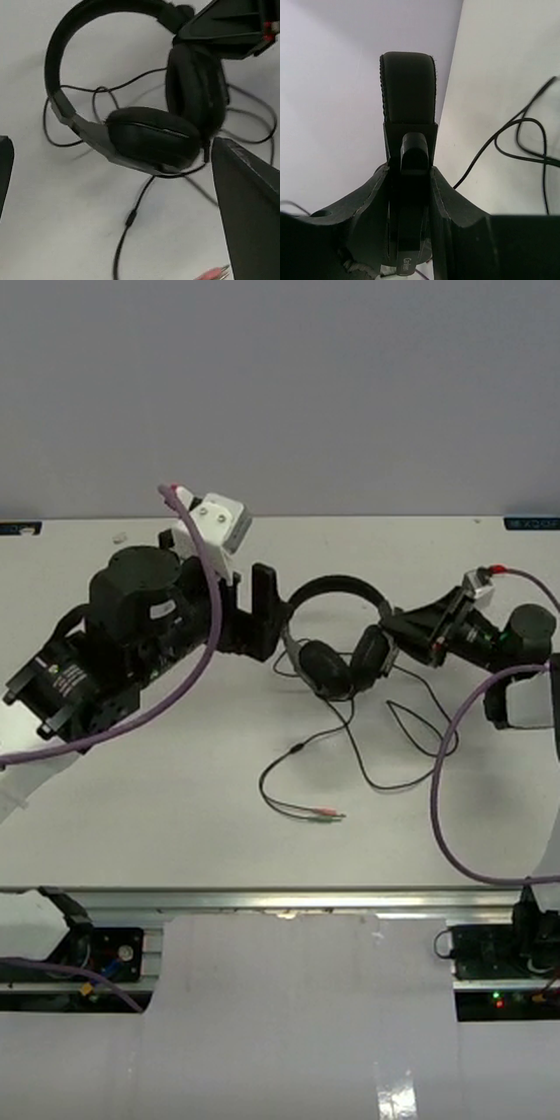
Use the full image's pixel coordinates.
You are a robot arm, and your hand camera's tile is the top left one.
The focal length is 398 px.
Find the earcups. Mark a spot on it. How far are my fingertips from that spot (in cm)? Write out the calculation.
Where the fingertips would meet: at (110, 145), depth ≈ 14.9 cm
Earcups: at (153, 135), depth ≈ 32.7 cm
Forward = object depth - fingertip depth = 32.7 - 14.9 = 17.8 cm
Right of the fingertips ≈ 2.9 cm
Down from the fingertips ≈ 1.2 cm
Distance = √(forward² + right² + down²) = √(17.8² + 2.9² + 1.2²) = 18.1 cm
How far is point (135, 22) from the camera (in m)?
0.591
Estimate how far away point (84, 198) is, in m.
0.482
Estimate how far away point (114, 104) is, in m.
0.535
